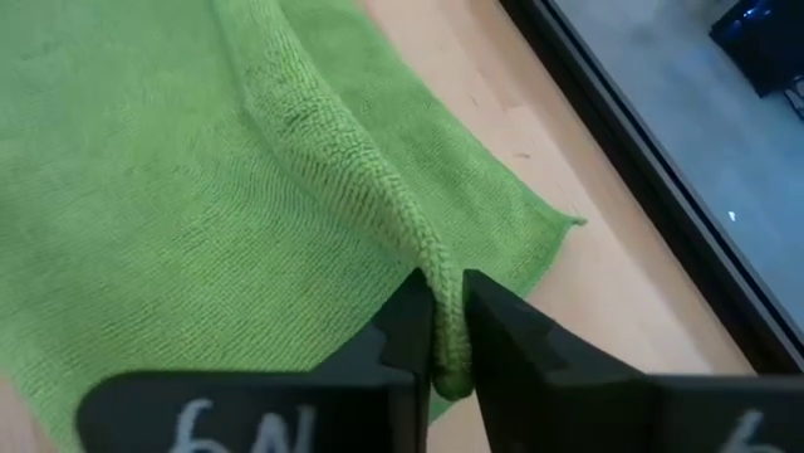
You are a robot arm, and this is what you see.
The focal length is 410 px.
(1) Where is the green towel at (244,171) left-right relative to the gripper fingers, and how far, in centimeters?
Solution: About 7.7 centimeters to the left.
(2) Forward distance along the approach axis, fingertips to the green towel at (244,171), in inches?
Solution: Roughly 2.9 inches ahead of the tips.
